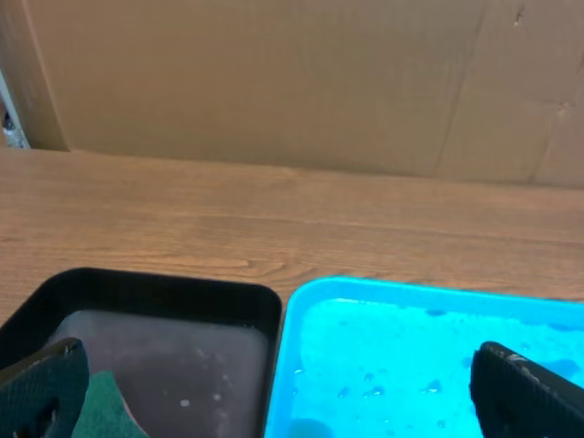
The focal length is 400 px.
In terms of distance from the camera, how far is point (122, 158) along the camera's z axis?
2.085 ft

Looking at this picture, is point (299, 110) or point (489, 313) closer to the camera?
point (489, 313)

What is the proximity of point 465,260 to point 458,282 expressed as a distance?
0.043 metres

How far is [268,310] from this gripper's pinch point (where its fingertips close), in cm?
22.0

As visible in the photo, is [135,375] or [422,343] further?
[422,343]

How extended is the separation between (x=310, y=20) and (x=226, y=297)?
0.395 meters

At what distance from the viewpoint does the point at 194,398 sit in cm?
26.3

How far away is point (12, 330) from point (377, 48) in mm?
508

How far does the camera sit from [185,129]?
0.647m

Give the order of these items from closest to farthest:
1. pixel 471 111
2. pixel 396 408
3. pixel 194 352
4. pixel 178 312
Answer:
pixel 396 408
pixel 194 352
pixel 178 312
pixel 471 111

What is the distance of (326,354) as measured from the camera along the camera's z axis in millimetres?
303

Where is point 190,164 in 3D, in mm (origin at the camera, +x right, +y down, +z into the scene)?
(-161, -86, 621)

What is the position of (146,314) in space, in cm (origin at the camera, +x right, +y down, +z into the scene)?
(-12.2, 8.0, 32.6)

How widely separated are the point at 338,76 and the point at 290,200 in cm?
19.0

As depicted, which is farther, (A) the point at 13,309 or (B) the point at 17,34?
(B) the point at 17,34

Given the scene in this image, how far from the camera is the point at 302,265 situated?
406mm

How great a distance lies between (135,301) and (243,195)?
9.71 inches

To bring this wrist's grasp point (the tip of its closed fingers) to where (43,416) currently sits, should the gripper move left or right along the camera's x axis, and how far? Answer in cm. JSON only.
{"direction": "left", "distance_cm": 4.7}

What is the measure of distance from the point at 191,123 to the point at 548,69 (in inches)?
20.14

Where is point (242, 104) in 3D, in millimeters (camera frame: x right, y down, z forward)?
(-76, -176, 603)

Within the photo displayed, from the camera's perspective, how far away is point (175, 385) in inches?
10.69

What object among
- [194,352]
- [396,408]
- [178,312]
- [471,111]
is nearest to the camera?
[396,408]

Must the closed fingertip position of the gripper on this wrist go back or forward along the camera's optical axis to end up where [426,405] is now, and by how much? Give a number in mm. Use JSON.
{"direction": "forward", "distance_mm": 174}

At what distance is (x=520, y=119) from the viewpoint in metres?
0.560

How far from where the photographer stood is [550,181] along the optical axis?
0.607 meters

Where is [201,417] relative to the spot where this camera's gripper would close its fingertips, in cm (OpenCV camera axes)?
(-5.5, 9.4, 15.6)

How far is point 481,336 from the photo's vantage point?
32.7 centimetres
